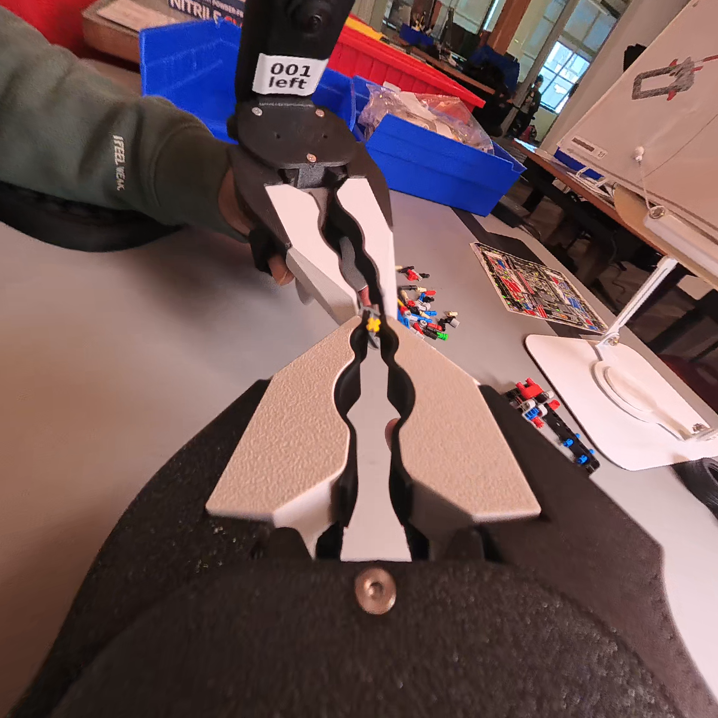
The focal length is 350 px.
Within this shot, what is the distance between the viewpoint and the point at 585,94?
405.0 cm

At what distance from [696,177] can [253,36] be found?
37.2 centimetres

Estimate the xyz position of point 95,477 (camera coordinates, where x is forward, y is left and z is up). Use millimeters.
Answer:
(173, 123, -55)

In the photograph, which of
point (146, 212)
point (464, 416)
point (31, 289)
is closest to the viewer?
point (464, 416)

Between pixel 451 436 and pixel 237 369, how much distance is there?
0.622ft

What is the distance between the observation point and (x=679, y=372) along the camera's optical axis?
62.50 inches

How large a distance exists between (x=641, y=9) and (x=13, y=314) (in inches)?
235.78

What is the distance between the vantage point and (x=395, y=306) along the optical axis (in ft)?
0.633

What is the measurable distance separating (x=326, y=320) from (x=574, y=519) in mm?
256

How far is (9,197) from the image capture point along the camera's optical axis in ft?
0.823

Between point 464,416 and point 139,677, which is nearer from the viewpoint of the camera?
point 139,677

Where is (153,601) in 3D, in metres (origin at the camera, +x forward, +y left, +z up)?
(0.055, 0.030, -0.036)

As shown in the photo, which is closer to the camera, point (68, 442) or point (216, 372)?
point (68, 442)

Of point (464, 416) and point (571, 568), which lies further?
point (464, 416)

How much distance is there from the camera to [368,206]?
0.684 feet

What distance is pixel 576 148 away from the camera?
398mm

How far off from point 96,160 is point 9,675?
0.932 ft

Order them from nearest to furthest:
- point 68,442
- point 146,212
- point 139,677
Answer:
point 139,677 < point 68,442 < point 146,212

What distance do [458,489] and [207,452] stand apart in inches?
2.10

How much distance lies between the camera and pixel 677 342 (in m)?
1.629

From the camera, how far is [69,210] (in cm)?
26.5

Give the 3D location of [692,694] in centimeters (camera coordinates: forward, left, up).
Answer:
(4.3, -4.2, -4.2)

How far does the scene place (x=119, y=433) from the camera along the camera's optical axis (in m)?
0.189
